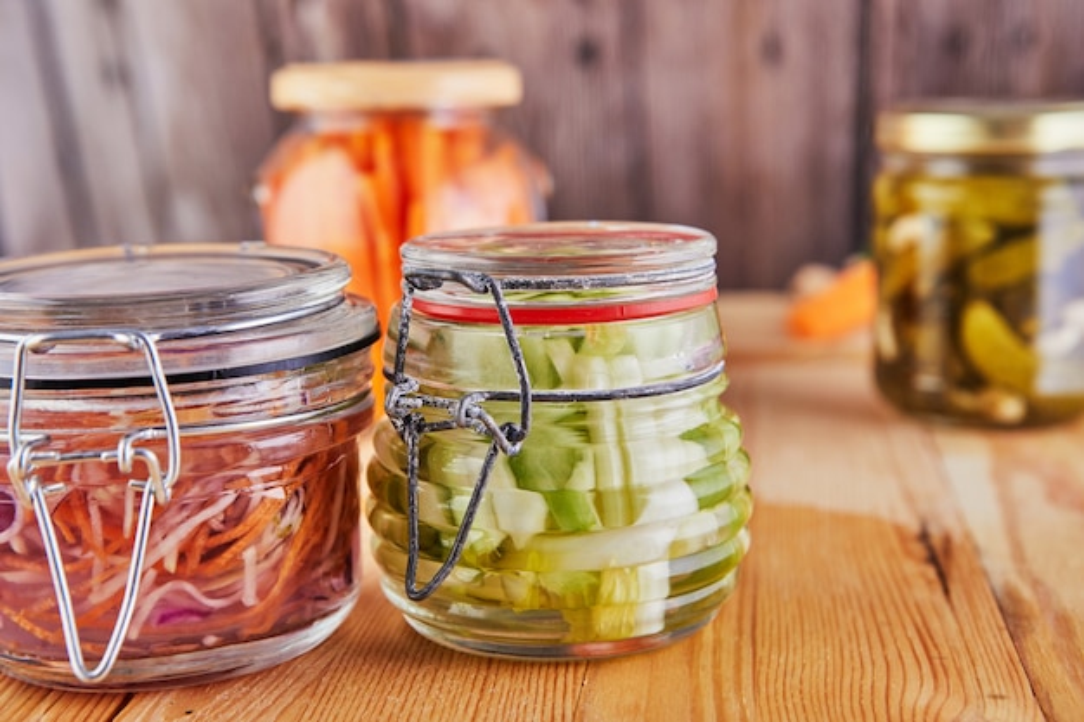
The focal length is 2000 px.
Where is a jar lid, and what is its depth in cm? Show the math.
Position in the image: (567, 270)
Endpoints: (404, 274), (712, 267)
Span in pixels = √((712 − 404)² + (274 − 267)²) = 308 px
Real span ≈ 7.9 cm
Depth = focal length × real span ÷ span in pixels = 2000 × 7.9 ÷ 308 = 51.3 cm
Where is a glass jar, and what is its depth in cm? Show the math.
Position in the image: (558, 442)
Endpoints: (551, 657), (565, 224)
Span in pixels = √((565 − 551)² + (657 − 224)²) = 433 px
Real span ≈ 11.1 cm
Depth = focal length × real span ÷ span in pixels = 2000 × 11.1 ÷ 433 = 51.3 cm
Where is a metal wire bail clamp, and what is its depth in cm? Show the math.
Position in the image: (458, 416)
Endpoints: (426, 596), (461, 274)
Span in pixels = √((461 − 426)² + (596 − 274)²) = 324 px
Real span ≈ 8.2 cm
Depth = focal length × real span ÷ span in pixels = 2000 × 8.2 ÷ 324 = 50.6 cm
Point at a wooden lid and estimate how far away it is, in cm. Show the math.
Position in the image: (395, 85)
Endpoints: (271, 87), (522, 83)
Span in pixels = √((522 − 271)² + (87 − 83)²) = 251 px
Real span ≈ 9.0 cm
Depth = focal length × real span ÷ span in pixels = 2000 × 9.0 ÷ 251 = 71.7 cm
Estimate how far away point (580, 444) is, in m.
0.51
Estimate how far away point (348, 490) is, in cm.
53.5
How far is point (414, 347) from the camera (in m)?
0.52
